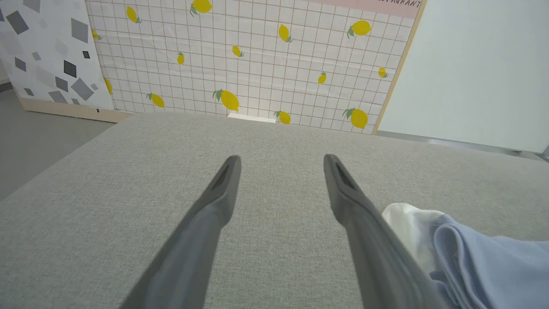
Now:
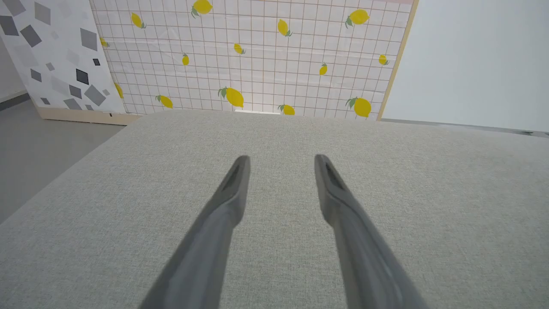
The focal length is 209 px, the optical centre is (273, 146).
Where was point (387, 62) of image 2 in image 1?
[386, 74]
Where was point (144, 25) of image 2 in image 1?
[139, 20]
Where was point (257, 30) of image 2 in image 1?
[257, 33]
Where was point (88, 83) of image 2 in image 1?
[76, 75]
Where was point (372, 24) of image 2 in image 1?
[374, 36]
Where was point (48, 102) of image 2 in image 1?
[31, 93]
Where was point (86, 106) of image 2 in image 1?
[72, 100]
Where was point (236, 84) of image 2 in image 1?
[232, 87]
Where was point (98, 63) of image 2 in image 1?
[87, 56]
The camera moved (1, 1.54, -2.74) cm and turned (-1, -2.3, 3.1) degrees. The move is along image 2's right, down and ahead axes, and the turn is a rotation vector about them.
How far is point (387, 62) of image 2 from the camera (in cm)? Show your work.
In image 1: (386, 74)
Lens distortion: small
Without the rotation = (386, 74) rotated by (1, 2.3, -3.1) degrees = (394, 62)
Shift in x = 394 - 387 = 7 px, too small to triangulate
Estimated depth ≈ 84.9 cm
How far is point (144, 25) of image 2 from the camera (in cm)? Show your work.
In image 1: (139, 20)
Lens distortion: small
Without the rotation = (139, 20) rotated by (1, 2.3, -3.1) degrees = (143, 25)
Shift in x = 143 - 144 = -1 px, too small to triangulate
Estimated depth ≈ 83.6 cm
